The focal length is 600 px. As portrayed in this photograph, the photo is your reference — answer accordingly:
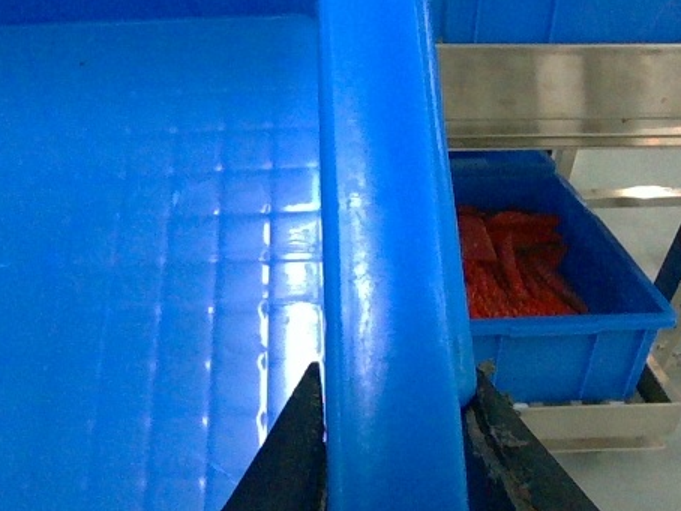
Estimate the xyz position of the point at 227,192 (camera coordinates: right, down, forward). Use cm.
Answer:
(-5.0, -2.8, 26.2)

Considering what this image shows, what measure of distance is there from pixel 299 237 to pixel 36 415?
0.401 feet

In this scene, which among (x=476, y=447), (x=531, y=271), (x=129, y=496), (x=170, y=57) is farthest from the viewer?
(x=531, y=271)

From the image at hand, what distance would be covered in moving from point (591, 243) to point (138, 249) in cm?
87.9

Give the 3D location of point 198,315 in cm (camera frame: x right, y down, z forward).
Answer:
(-5.7, 2.4, 24.2)

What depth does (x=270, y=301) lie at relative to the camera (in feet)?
0.80

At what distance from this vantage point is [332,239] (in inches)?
3.25

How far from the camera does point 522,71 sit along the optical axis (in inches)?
21.25

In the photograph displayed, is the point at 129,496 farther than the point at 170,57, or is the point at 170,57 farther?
the point at 170,57

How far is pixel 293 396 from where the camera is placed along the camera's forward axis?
0.08 m

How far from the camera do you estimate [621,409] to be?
0.96m

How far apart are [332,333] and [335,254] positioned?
0.036ft

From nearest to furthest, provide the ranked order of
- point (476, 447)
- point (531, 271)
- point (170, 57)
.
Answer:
point (476, 447)
point (170, 57)
point (531, 271)

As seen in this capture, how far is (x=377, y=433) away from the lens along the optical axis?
0.07 m

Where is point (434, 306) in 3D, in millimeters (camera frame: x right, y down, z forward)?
(12, 7, 78)

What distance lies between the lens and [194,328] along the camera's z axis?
0.788 feet

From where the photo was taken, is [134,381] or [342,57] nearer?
[342,57]

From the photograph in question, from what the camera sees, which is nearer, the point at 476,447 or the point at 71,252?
the point at 476,447

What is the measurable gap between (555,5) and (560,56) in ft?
0.15

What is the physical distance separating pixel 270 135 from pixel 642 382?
37.01 inches

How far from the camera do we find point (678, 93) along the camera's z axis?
55.4cm

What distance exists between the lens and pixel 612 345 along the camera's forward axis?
86.4cm
